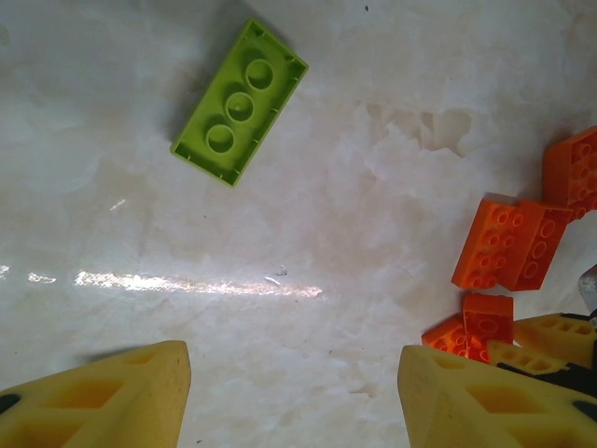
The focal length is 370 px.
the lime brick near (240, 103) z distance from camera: 158 millimeters
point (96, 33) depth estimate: 139 millimeters
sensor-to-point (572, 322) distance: 246 millimeters
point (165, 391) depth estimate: 78 millimeters
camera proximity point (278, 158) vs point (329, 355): point (278, 158)
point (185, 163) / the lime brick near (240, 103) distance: 38 millimeters
